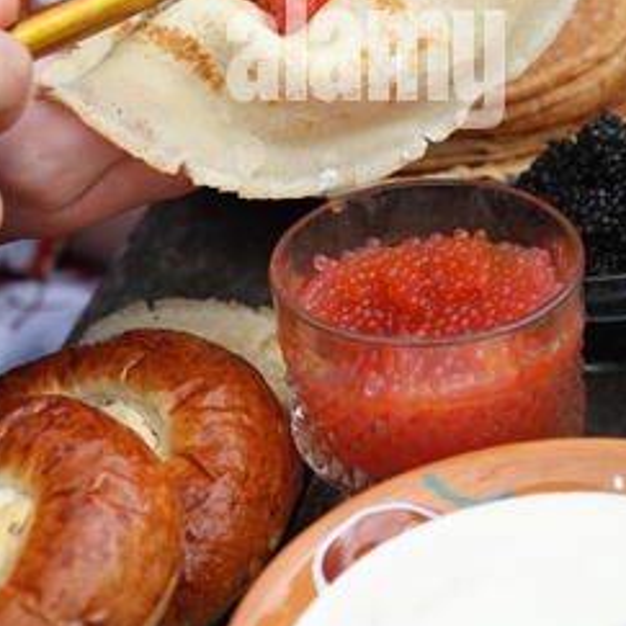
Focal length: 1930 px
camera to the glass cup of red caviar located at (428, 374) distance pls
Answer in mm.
approximately 538 mm
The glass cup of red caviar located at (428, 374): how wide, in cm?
approximately 9.1 cm
